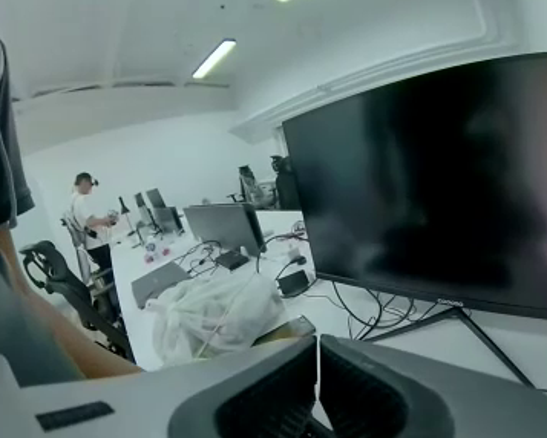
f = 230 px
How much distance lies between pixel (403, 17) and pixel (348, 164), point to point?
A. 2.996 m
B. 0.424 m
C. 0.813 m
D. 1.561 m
A. 2.996 m
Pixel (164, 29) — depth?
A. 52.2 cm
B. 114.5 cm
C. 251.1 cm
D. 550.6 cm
C. 251.1 cm
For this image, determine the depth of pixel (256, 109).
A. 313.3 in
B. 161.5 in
B. 161.5 in
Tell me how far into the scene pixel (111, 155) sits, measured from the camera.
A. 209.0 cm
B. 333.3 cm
B. 333.3 cm
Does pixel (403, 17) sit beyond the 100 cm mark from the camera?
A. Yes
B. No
A. Yes
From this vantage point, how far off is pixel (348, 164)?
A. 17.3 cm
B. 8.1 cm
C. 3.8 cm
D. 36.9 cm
D. 36.9 cm
